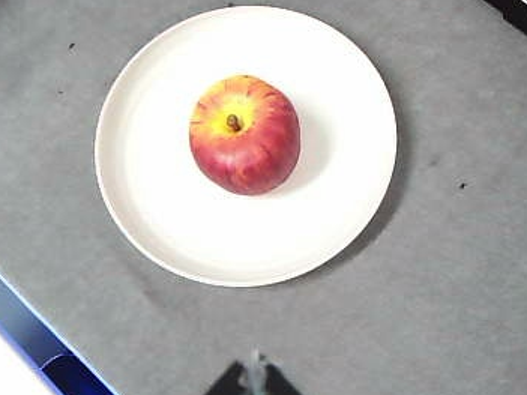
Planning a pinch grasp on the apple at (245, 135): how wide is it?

~6.8 cm

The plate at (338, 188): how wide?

~20.2 cm

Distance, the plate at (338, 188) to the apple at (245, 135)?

~7.9 cm

